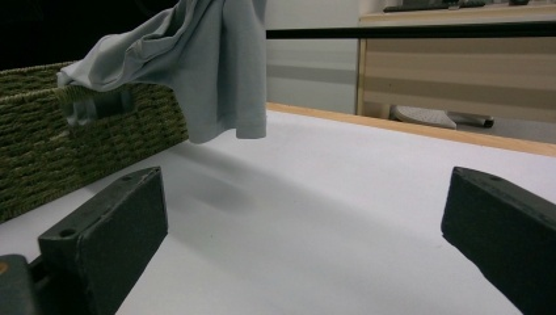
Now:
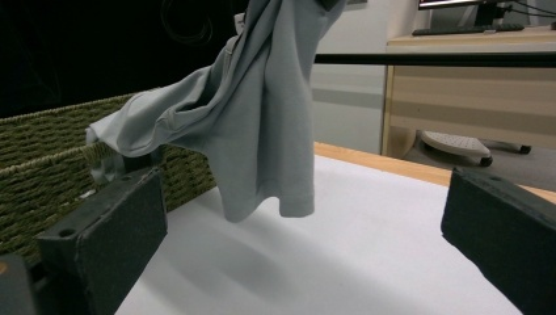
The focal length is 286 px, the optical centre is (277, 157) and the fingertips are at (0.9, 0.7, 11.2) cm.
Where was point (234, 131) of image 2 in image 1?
[196, 62]
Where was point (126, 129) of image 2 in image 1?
[97, 64]
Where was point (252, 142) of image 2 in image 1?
[210, 70]
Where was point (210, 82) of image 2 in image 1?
[175, 19]
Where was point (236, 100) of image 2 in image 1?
[198, 35]
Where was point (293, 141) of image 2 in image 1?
[246, 70]
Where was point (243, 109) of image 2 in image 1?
[204, 42]
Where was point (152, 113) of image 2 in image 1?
[122, 49]
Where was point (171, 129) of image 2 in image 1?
[140, 58]
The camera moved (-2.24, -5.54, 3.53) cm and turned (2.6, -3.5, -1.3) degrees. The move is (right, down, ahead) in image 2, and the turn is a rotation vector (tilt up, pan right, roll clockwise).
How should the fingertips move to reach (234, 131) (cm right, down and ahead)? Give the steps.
Same point in image 1: (196, 62)
Lens distortion: small
Without the rotation = (196, 62) rotated by (-2.6, 3.5, 1.3) degrees = (218, 76)
Parallax in y = 76 - 131 = -55 px
Pixels from centre = 76 - 157 = -81 px
Depth = (focal length × move down - pixels from centre × move ahead) / parallax = (286 × (-5.54) - (-81) × 3.53) / (-55) = (-1584.44 - (-285.93)) / (-55) = -1298.51 / (-55) = 23.6 cm
Right of the camera = (x - centre x) × depth / focal length = (234 - 277) × 23.6 / 286 = -3.5 cm
Down from the camera = (y - centre y) × depth / focal length = (131 - 157) × 23.6 / 286 = -2.1 cm
From the fingertips = (right, down, depth) - fingertips = (-3.5, -2.1, 23.6) - (0.9, 0.7, 11.2) = (-4.4, -2.8, 12.4) cm
Between the fingers? no
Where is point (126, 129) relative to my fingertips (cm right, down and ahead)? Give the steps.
Same point in image 1: (97, 64)
Lens distortion: small
Without the rotation = (97, 64) rotated by (-2.6, 3.5, 1.3) degrees = (125, 77)
Parallax in y = 77 - 129 = -52 px
Pixels from centre = 77 - 157 = -80 px
Depth = (focal length × move down - pixels from centre × move ahead) / parallax = (286 × (-5.54) - (-80) × 3.53) / (-52) = (-1584.44 - (-282.4)) / (-52) = -1302.04 / (-52) = 25.0 cm
Right of the camera = (x - centre x) × depth / focal length = (126 - 277) × 25.0 / 286 = -13.2 cm
Down from the camera = (y - centre y) × depth / focal length = (129 - 157) × 25.0 / 286 = -2.4 cm
From the fingertips = (right, down, depth) - fingertips = (-13.2, -2.4, 25.0) - (0.9, 0.7, 11.2) = (-14.1, -3.1, 13.8) cm
Between the fingers? no
